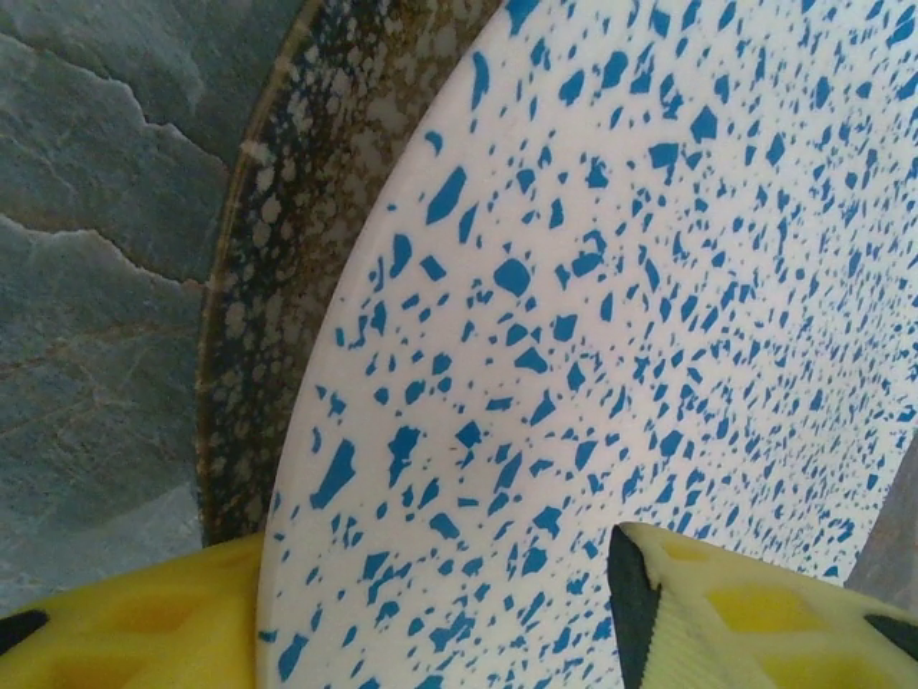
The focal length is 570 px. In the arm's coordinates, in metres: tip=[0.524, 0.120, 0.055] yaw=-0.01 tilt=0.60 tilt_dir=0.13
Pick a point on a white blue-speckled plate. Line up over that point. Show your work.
White blue-speckled plate: pixel (603, 286)
Spot straight below the gripper: (438, 532)
Gap right in the image ~ 0.044 m
Gap up in the image ~ 0.036 m
Image right, in the arm's axes = (cos(yaw), sin(yaw)) = (cos(-0.01), sin(-0.01)) = (1.000, -0.010)
Image up, in the arm's axes = (-sin(yaw), cos(yaw)) = (0.010, 1.000)
Move = gap right * image right + gap up * image up = 0.044 * (1.000, -0.010) + 0.036 * (0.010, 1.000) = (0.044, 0.036) m
New position = tip + move = (0.524, 0.120) + (0.044, 0.036) = (0.568, 0.156) m
Distance to move = sqrt(0.044**2 + 0.036**2) = 0.057 m
Lined up already (within 0.02 m)? 0.057 >= 0.02, so no
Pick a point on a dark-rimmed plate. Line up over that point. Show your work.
Dark-rimmed plate: pixel (267, 272)
Spot straight below the gripper: (438, 532)
Gap right in the image ~ -0.020 m
Gap up in the image ~ 0.048 m
Image right, in the arm's axes = (cos(yaw), sin(yaw)) = (cos(-0.01), sin(-0.01)) = (1.000, -0.010)
Image up, in the arm's axes = (-sin(yaw), cos(yaw)) = (0.010, 1.000)
Move = gap right * image right + gap up * image up = -0.020 * (1.000, -0.010) + 0.048 * (0.010, 1.000) = (-0.020, 0.048) m
New position = tip + move = (0.524, 0.120) + (-0.020, 0.048) = (0.504, 0.168) m
Distance to move = sqrt((-0.020)**2 + 0.048**2) = 0.052 m
Lined up already (within 0.02 m)? 0.052 >= 0.02, so no
